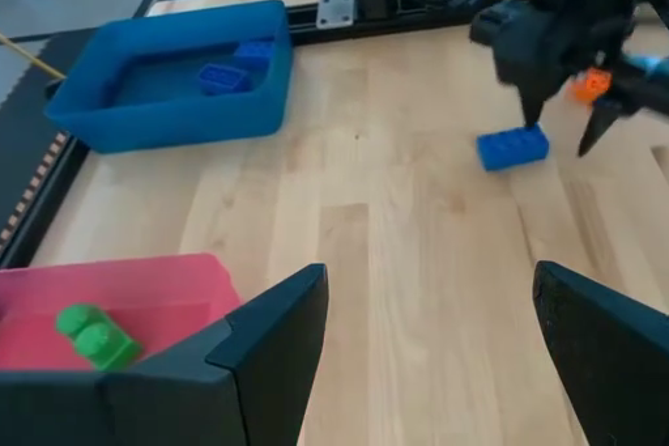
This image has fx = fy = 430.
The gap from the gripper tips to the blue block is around 33 centimetres.
